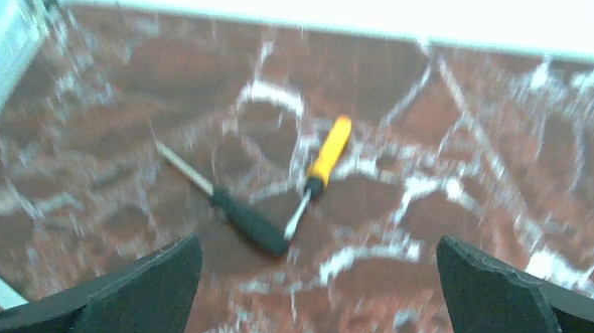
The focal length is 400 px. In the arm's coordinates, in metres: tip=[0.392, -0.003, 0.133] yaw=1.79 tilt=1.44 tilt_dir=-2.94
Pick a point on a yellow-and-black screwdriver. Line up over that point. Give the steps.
Yellow-and-black screwdriver: pixel (320, 171)
Spot straight below the gripper: (284, 330)
Error right in the image ≈ 0.022 m
Error up in the image ≈ 0.125 m
Image right, in the arm's axes = (cos(yaw), sin(yaw)) = (cos(1.79), sin(1.79)) = (-0.217, 0.976)
Image up, in the arm's axes = (-sin(yaw), cos(yaw)) = (-0.976, -0.217)
Move = error right × image right + error up × image up = 0.022 × (-0.217, 0.976) + 0.125 × (-0.976, -0.217) = (-0.127, -0.006) m
New position = tip + move = (0.392, -0.003) + (-0.127, -0.006) = (0.265, -0.009) m
Length of the move = √((-0.127)² + (-0.006)²) = 0.127 m
Lined up before moving (within 0.02 m)? 0.127 ≥ 0.02, so no
